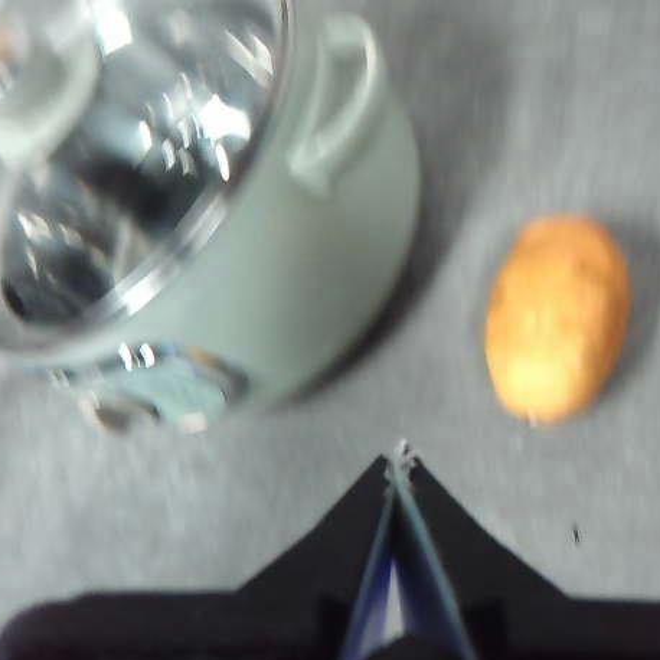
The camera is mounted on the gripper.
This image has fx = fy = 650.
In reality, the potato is 59 millimetres wide.
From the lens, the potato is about 261 millimetres away.
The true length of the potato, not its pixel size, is 94 millimetres.
